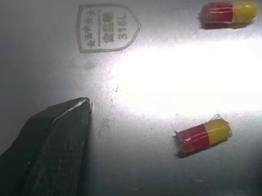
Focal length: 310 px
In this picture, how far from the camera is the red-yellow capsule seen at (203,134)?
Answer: About 98 millimetres
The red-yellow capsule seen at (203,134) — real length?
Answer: About 19 millimetres
